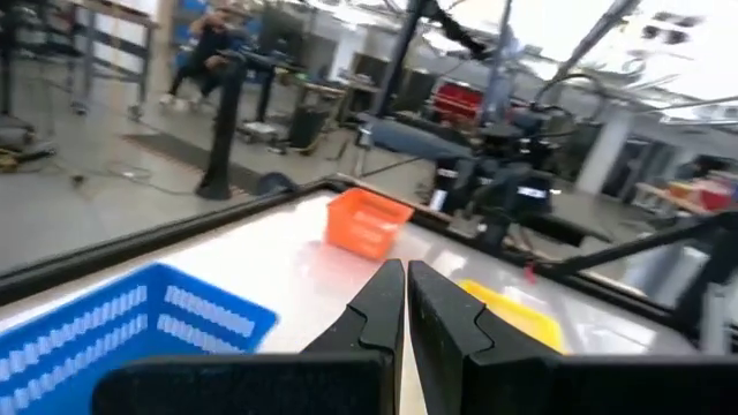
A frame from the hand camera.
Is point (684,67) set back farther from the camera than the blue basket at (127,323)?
Yes
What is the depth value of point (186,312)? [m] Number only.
0.285
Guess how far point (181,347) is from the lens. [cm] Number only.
28.7
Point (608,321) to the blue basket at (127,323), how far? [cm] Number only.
68.0
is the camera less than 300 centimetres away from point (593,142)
No
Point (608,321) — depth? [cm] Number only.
62.0
